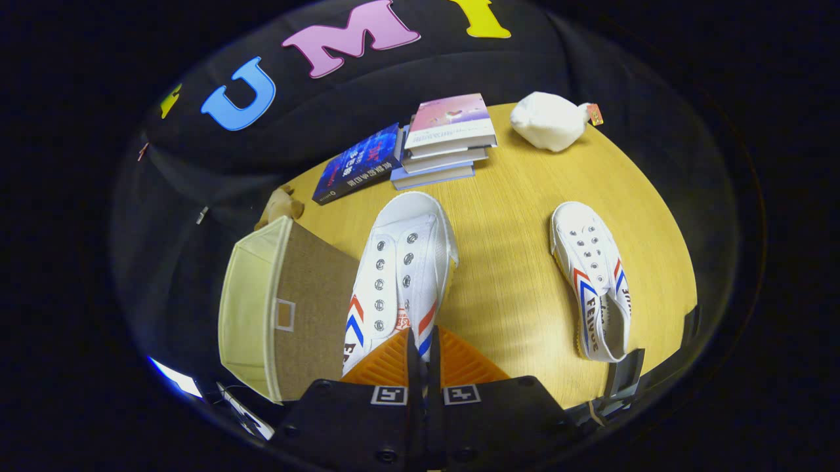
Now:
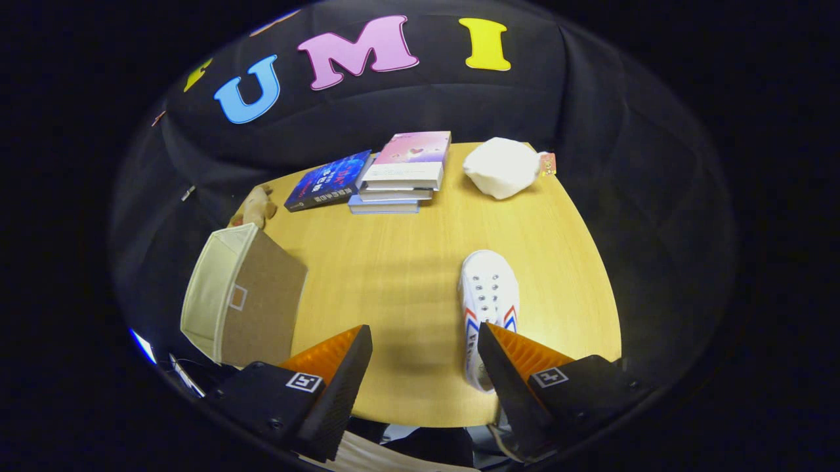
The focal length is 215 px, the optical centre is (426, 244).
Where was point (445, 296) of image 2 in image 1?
[538, 261]
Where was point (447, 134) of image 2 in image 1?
[479, 95]
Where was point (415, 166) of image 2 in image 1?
[462, 125]
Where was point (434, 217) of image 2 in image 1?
[495, 178]
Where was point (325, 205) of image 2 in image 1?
[362, 188]
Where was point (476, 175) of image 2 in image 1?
[530, 128]
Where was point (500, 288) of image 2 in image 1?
[600, 241]
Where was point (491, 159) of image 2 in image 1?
[543, 110]
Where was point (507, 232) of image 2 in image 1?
[577, 184]
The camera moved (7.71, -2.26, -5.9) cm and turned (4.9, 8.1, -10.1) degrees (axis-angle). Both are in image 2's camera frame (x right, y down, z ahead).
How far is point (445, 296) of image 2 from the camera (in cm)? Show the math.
Match in image 1: (538, 261)
Lens distortion: too large to triangulate
Depth ≈ 33.8 cm
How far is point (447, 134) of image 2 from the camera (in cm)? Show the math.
Match in image 1: (479, 95)
Lens distortion: too large to triangulate
Depth ≈ 50.7 cm
